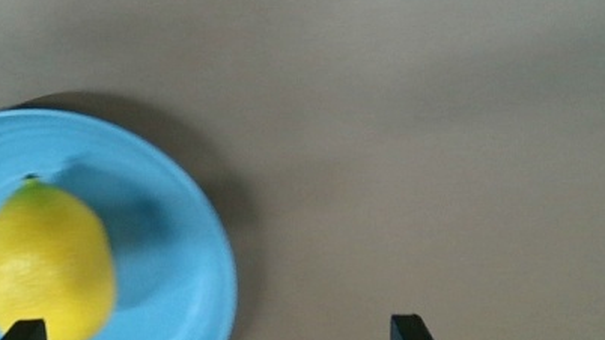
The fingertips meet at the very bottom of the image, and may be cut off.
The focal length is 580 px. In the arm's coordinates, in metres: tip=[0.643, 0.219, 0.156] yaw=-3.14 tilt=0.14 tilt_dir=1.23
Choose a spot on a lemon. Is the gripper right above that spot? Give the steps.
Lemon: at (47, 256)
Spot straight below the gripper: (250, 150)
Offset right in the picture ≈ -0.093 m
Offset up in the picture ≈ -0.034 m
Picture right, in the arm's axes = (cos(yaw), sin(yaw)) = (cos(-3.14), sin(-3.14)) = (-1.000, -0.002)
Picture up, in the arm's axes = (-sin(yaw), cos(yaw)) = (0.002, -1.000)
Move = offset right × picture right + offset up × picture up = -0.093 × (-1.000, -0.002) + (-0.034) × (0.002, -1.000) = (0.093, 0.034) m
Target = tip + move = (0.643, 0.219) + (0.093, 0.034) = (0.736, 0.253) m
Distance to move = √(0.093² + 0.034²) = 0.099 m
Lined up (within 0.02 m)? 0.099 ≥ 0.02, so no
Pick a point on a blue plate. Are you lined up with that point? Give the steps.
Blue plate: at (163, 339)
Spot straight below the gripper: (250, 150)
Offset right in the picture ≈ -0.052 m
Offset up in the picture ≈ -0.112 m
Picture right, in the arm's axes = (cos(yaw), sin(yaw)) = (cos(-3.14), sin(-3.14)) = (-1.000, -0.002)
Picture up, in the arm's axes = (-sin(yaw), cos(yaw)) = (0.002, -1.000)
Move = offset right × picture right + offset up × picture up = -0.052 × (-1.000, -0.002) + (-0.112) × (0.002, -1.000) = (0.052, 0.112) m
Target = tip + move = (0.643, 0.219) + (0.052, 0.112) = (0.695, 0.331) m
Distance to move = √(0.052² + 0.112²) = 0.123 m
Lined up (within 0.02 m)? 0.123 ≥ 0.02, so no
